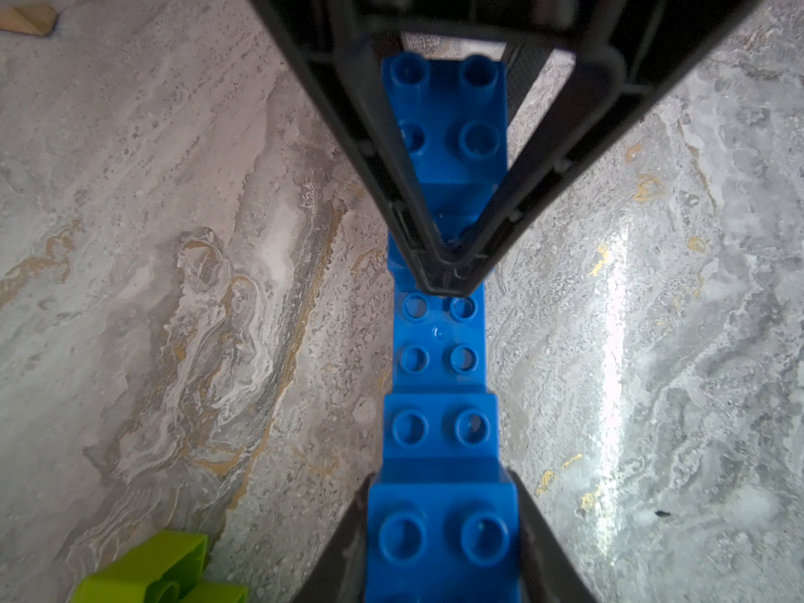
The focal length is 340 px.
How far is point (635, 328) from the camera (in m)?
0.157
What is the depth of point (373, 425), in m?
0.147
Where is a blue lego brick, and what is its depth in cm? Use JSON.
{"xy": [441, 522], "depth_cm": 7.0}
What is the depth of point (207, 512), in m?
0.139
